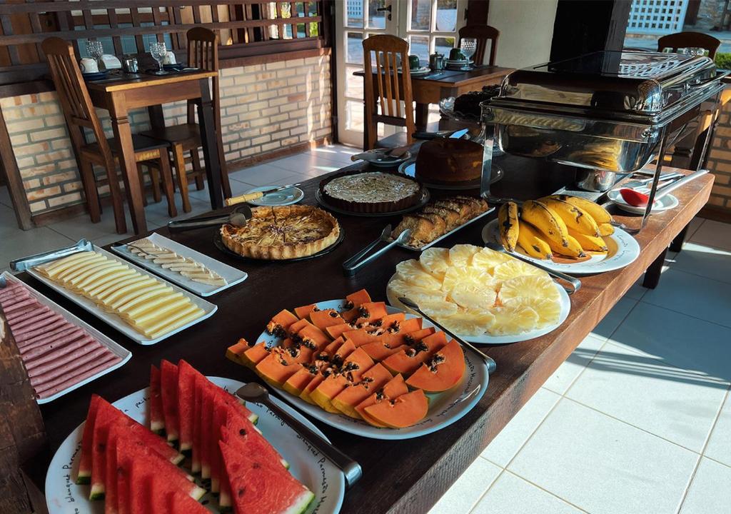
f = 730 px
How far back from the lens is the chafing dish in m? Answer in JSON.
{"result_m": 1.42}
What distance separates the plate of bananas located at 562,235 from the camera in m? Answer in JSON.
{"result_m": 1.37}
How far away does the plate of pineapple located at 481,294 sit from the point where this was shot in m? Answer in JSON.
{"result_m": 1.22}
